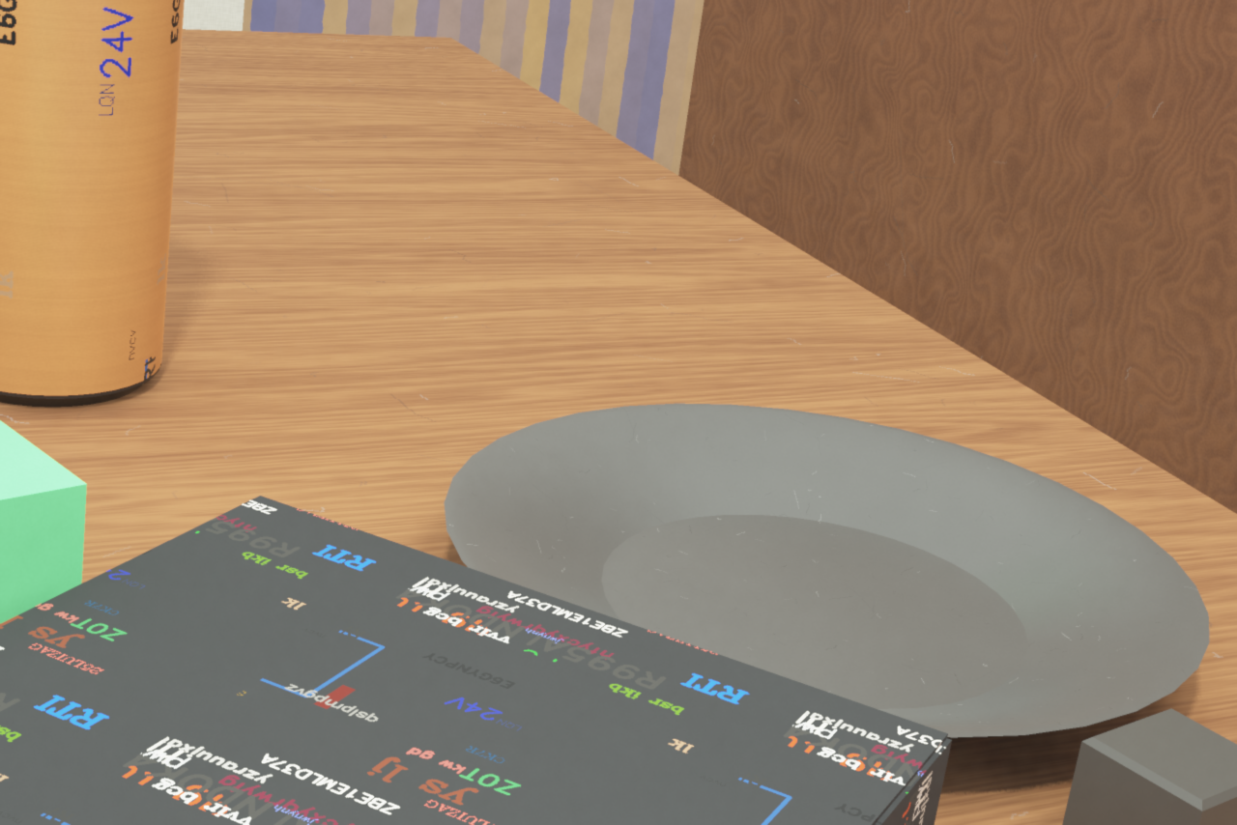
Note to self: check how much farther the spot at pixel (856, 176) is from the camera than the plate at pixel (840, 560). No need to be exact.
20 inches.
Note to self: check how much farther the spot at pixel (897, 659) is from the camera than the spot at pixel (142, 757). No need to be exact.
6 inches.
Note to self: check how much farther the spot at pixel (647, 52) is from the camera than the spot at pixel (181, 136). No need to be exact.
103 inches.
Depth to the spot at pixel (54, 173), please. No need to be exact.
23 inches.
